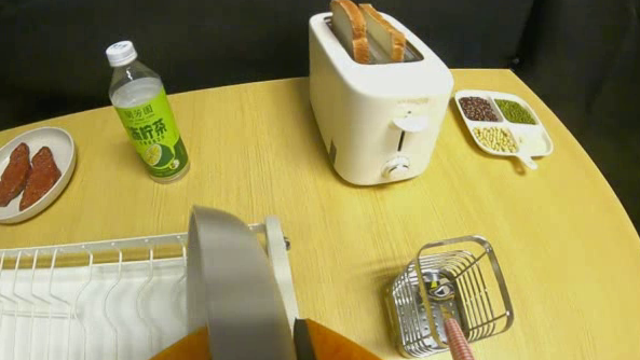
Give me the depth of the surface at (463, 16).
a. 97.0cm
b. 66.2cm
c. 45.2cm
b
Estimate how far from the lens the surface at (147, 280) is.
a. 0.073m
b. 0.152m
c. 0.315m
c
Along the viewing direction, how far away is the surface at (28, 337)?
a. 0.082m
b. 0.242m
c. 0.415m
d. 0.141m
b
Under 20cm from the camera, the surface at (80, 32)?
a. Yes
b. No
b
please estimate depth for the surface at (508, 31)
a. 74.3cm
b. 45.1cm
a
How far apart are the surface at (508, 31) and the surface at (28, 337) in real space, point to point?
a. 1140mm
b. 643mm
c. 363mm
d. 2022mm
a
